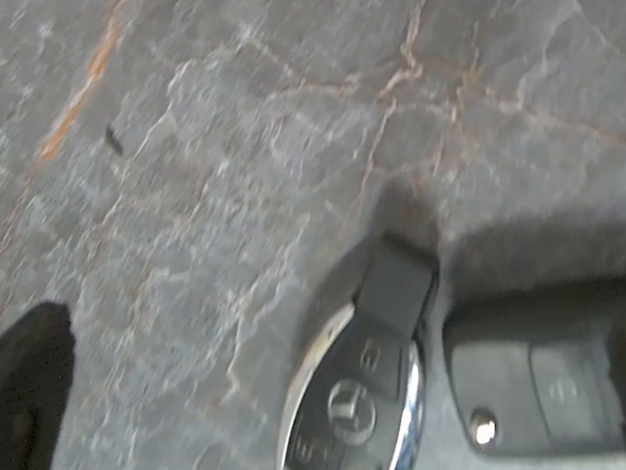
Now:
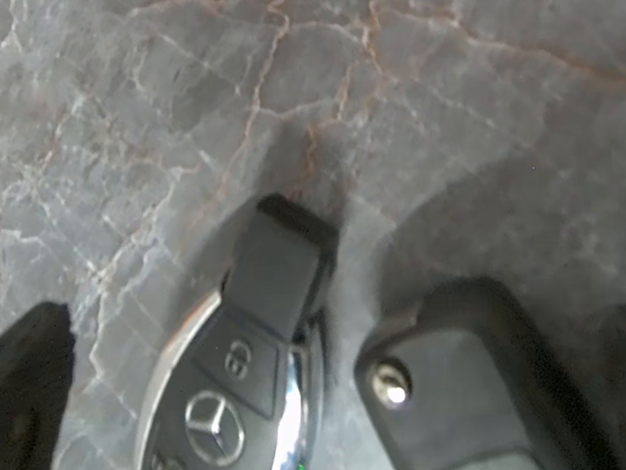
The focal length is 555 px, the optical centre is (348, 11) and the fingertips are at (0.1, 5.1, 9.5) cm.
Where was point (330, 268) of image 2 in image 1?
[436, 285]
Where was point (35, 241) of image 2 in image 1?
[181, 277]
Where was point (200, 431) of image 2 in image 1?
[339, 416]
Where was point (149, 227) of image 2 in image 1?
[281, 262]
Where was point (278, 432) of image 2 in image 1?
[402, 411]
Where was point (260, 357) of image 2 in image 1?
[387, 353]
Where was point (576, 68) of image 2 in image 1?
[606, 136]
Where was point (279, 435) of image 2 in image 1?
[402, 414]
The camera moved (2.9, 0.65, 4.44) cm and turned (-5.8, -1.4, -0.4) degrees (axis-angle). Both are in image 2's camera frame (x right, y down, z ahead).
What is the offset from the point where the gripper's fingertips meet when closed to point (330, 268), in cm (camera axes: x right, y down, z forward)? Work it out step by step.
In image 1: (436, 285)
Lens distortion: small
With the camera's turn undone = (436, 285) rotated by (5.8, 1.4, 0.4) degrees = (444, 220)
Parallax in x = 444 - 330 = 114 px
Pixels from centre = 444 - 348 = 96 px
Depth = (focal length · move right - pixels from centre · move ahead) / parallax = (555 · 2.9 - 96 · 4.44) / 114 = (1609.5 - 426.24) / 114 = 1183.26 / 114 = 10.4 cm
Right of the camera ≈ -0.3 cm
Down from the camera ≈ 4.5 cm
Offset = (right, down, depth) - fingertips = (-0.3, 4.5, 10.4) - (0.1, 5.1, 9.5) = (-0.4, -0.6, 0.9) cm
Between the fingers? maybe
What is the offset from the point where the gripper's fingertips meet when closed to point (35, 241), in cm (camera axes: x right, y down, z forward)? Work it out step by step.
In image 1: (181, 277)
Lens distortion: small
With the camera's turn undone = (181, 277) rotated by (5.8, 1.4, 0.4) degrees = (201, 208)
Parallax in x = 201 - 35 = 166 px
Pixels from centre = 201 - 348 = -147 px
Depth = (focal length · move right - pixels from centre · move ahead) / parallax = (555 · 2.9 - (-147) · 4.44) / 166 = (1609.5 - (-652.68)) / 166 = 2262.18 / 166 = 13.6 cm
Right of the camera ≈ -7.7 cm
Down from the camera ≈ 5.2 cm
Offset = (right, down, depth) - fingertips = (-7.7, 5.2, 13.6) - (0.1, 5.1, 9.5) = (-7.8, 0.1, 4.1) cm
Between the fingers? no
